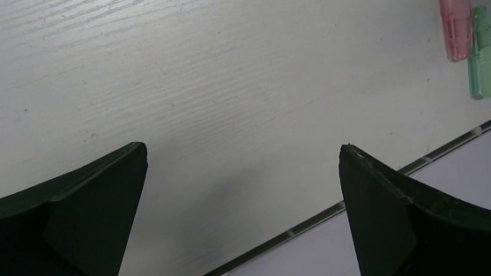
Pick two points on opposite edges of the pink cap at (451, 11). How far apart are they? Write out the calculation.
Real span: about 2.6 cm
Edge pixels: (440, 12), (471, 10)
Span in pixels = sqrt((471 - 440)^2 + (12 - 10)^2) = 31 px
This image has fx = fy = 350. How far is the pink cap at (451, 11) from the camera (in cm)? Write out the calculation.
Distance = focal length * real span / span in pixels = 350 * 2.6 / 31 = 29.4 cm
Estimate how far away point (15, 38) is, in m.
0.207
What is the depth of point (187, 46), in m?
0.240
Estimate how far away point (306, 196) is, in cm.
28.7
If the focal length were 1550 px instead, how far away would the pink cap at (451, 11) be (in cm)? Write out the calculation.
Distance = focal length * real span / span in pixels = 1550 * 2.6 / 31 = 130.0 cm
